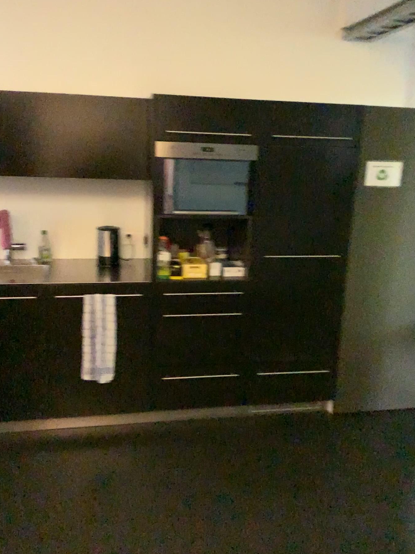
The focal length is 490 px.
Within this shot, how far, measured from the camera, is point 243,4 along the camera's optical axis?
9.90 feet

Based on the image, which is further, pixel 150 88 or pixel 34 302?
pixel 150 88

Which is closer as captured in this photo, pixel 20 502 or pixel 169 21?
pixel 20 502

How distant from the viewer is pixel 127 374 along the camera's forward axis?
2839 mm

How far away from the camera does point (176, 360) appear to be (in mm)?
2877

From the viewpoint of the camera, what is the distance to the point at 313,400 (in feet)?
10.3

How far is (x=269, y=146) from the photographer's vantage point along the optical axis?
267 cm

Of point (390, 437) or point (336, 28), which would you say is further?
point (336, 28)

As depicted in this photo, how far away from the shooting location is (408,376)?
10.6ft

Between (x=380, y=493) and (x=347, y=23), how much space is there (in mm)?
2791

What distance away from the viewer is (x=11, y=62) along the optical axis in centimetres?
284

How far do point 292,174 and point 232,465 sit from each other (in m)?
1.60

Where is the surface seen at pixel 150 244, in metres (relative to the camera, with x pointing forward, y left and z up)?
(2.72, 0.31, 0.18)

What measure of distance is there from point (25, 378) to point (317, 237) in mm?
1828

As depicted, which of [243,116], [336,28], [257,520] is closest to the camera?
[257,520]

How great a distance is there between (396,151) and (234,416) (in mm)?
1839

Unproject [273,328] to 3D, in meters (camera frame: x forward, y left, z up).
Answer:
(2.95, -0.40, -0.30)

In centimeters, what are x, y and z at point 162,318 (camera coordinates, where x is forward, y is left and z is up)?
(279, 26, -24)

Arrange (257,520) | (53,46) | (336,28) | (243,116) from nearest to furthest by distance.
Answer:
(257,520), (243,116), (53,46), (336,28)

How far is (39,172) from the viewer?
2.71 m

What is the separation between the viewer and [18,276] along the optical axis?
273 cm

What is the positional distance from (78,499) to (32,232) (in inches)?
63.6

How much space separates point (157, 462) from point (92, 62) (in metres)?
2.32
